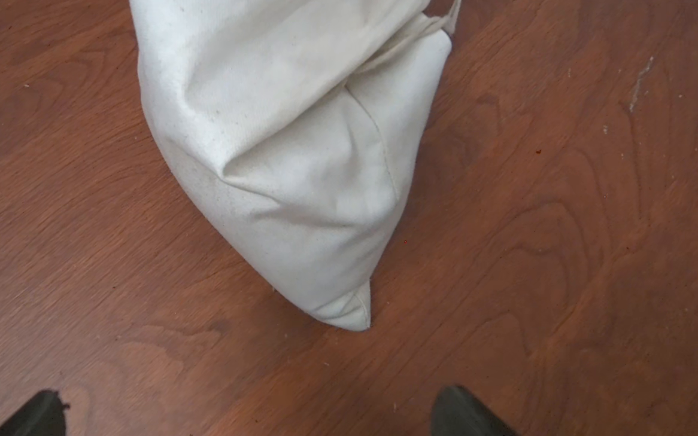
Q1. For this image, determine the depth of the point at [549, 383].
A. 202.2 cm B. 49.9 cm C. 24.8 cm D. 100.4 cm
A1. C. 24.8 cm

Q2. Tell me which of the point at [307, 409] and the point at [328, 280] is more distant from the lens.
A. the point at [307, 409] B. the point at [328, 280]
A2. A. the point at [307, 409]

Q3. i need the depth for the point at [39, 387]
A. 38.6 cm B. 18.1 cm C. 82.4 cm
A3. B. 18.1 cm

